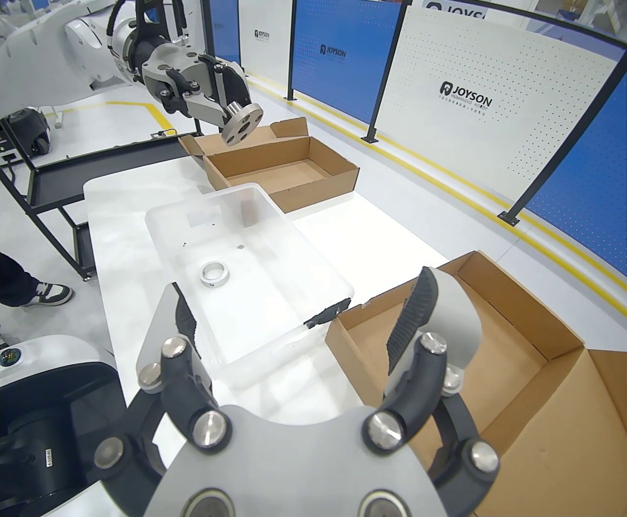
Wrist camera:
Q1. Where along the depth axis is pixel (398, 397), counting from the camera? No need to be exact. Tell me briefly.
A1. Around 0.07 m.

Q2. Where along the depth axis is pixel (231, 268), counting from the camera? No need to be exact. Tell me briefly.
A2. Around 0.43 m.

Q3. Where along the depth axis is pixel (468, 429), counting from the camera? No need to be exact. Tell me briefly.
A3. Around 0.07 m.

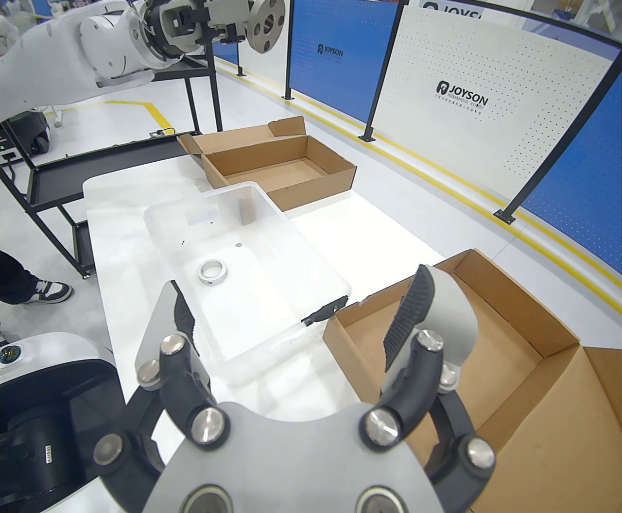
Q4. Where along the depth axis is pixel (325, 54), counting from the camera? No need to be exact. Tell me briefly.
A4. Around 2.17 m.

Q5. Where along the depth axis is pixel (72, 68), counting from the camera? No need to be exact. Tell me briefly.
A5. Around 0.29 m.

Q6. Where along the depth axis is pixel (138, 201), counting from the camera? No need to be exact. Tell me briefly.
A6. Around 0.54 m.

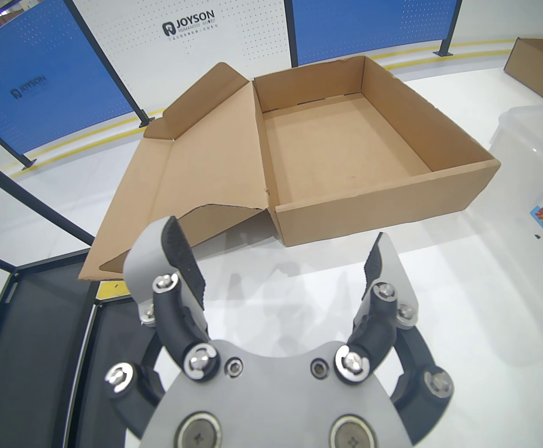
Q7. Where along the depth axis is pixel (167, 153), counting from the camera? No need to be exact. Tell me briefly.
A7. Around 0.40 m.

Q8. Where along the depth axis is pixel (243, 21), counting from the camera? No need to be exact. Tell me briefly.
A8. Around 1.48 m.

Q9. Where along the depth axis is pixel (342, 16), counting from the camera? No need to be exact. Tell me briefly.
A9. Around 1.50 m.

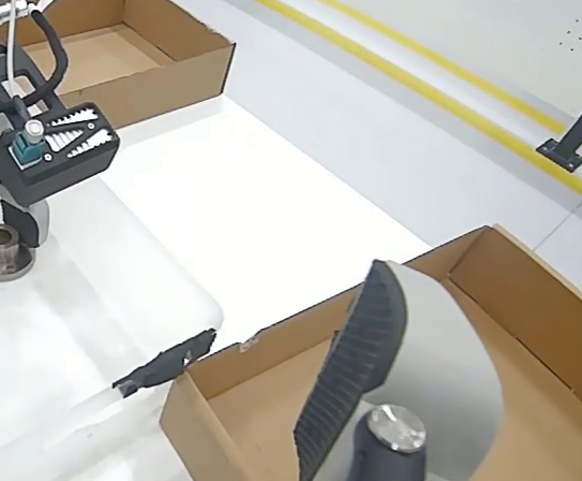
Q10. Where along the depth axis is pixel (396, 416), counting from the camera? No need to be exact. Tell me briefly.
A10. Around 0.09 m.

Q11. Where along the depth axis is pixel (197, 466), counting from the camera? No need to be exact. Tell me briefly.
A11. Around 0.32 m.

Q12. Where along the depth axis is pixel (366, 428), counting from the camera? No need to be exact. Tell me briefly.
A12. Around 0.09 m.

